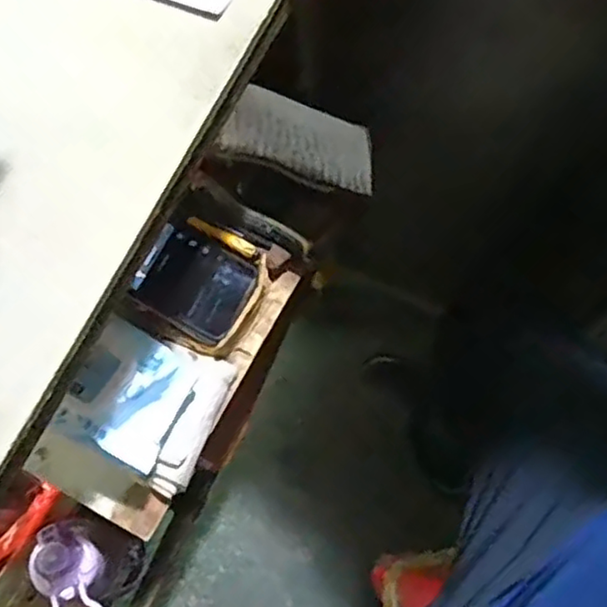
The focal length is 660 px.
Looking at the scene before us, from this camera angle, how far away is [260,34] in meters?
0.414

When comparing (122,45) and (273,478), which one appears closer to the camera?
(122,45)

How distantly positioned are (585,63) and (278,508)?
0.818 m

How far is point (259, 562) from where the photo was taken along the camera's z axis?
107.9 cm

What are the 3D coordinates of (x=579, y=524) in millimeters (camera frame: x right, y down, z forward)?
(201, 162, 473)

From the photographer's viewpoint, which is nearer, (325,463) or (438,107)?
(438,107)

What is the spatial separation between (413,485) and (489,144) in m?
0.634

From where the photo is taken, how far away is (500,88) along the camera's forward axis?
69.4 cm

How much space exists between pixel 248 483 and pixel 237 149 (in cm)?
66.5

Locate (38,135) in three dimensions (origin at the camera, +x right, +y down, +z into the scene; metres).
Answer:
(-0.161, -0.101, 0.403)

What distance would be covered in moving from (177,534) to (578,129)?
25.20 inches

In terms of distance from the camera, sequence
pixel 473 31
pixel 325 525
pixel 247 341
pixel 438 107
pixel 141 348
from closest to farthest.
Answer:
pixel 141 348, pixel 247 341, pixel 473 31, pixel 438 107, pixel 325 525

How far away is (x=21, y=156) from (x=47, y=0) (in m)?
0.112

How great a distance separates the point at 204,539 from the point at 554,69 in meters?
0.858

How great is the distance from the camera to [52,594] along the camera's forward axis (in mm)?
602

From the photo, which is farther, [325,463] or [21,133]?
[325,463]

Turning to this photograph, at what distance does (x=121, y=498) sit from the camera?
55.9 cm

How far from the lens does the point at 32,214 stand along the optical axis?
1.260 feet

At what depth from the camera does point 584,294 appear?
75.2 cm

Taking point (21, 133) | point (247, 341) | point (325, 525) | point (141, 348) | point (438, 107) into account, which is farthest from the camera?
point (325, 525)

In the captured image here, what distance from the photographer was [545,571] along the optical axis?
0.438m

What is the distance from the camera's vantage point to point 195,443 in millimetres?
548

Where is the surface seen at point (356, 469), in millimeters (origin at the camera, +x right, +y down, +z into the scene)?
(94, 296, 1149)
